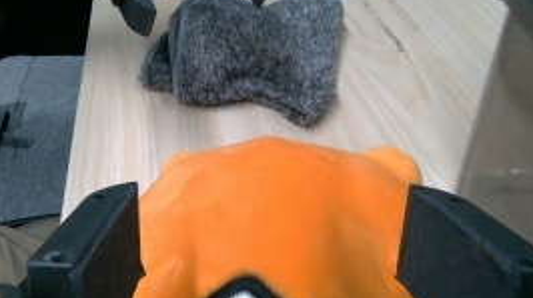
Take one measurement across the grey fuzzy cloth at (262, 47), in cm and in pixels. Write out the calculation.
Real size ≈ 12.6 cm
Opposite edges: (169, 29), (336, 62)
Size in the image = √((336 - 169)² + (62 - 29)²) = 170 px
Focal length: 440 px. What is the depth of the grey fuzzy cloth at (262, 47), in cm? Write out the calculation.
Depth = focal length · real size / size in the image = 440 · 12.6 / 170 = 32.6 cm
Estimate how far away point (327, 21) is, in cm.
34.1
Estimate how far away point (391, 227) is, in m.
0.12
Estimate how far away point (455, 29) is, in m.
0.36
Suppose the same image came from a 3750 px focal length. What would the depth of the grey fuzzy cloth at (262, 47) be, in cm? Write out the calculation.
Depth = focal length · real size / size in the image = 3750 · 12.6 / 170 = 277.9 cm
